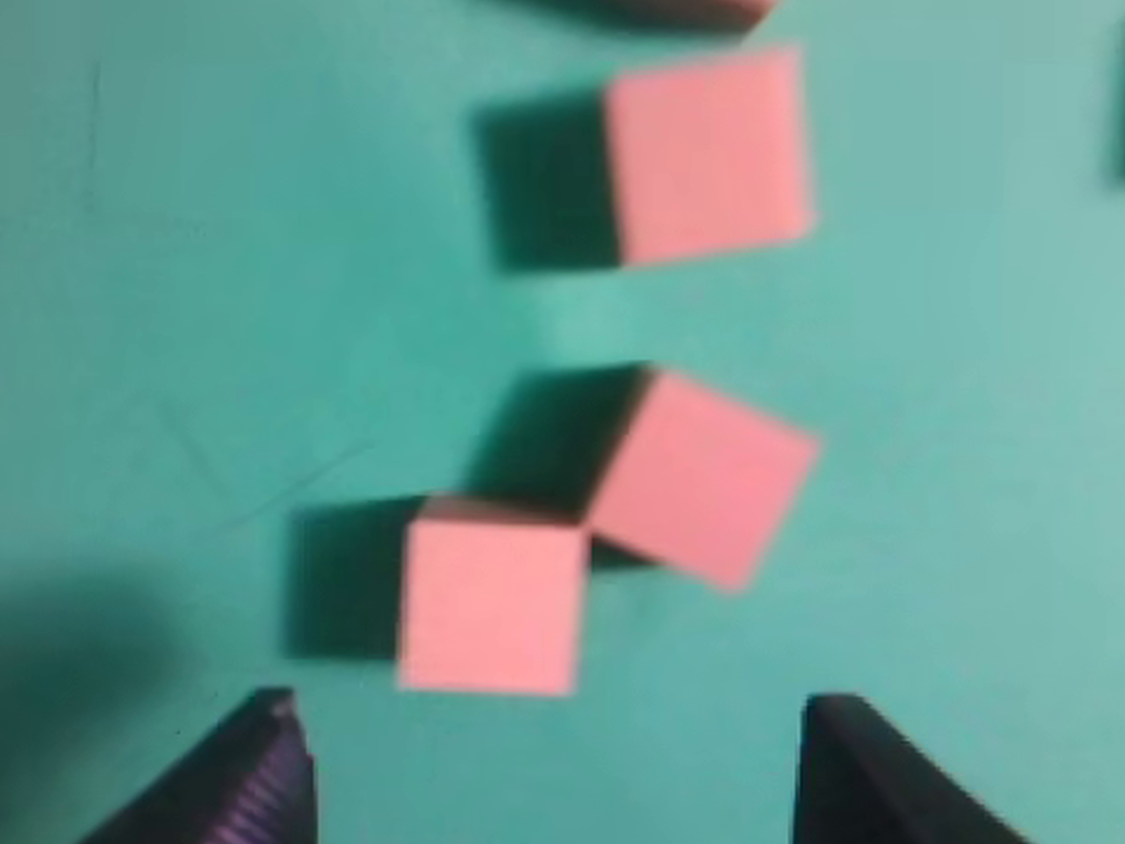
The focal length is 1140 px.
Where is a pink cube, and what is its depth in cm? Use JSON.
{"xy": [702, 134], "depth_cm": 19.7}
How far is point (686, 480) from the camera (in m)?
0.21
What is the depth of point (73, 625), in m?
0.23
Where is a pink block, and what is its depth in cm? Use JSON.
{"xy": [698, 489], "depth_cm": 20.8}
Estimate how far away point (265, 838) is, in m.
0.09
